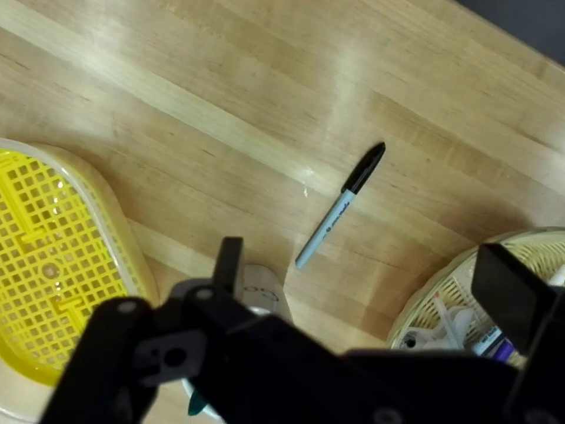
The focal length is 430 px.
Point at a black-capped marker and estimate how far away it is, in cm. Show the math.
Pixel: (338, 208)
Edge pixels: (296, 265), (383, 142)
Apparent span = sqrt((383 - 296)**2 + (265 - 142)**2) = 151 px
True span ~ 14.1 cm
Depth = focal length * true span / apparent span = 430 * 14.1 / 151 = 40.2 cm
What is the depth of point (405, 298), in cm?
42.9
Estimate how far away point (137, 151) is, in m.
0.395
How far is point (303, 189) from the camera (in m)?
0.404
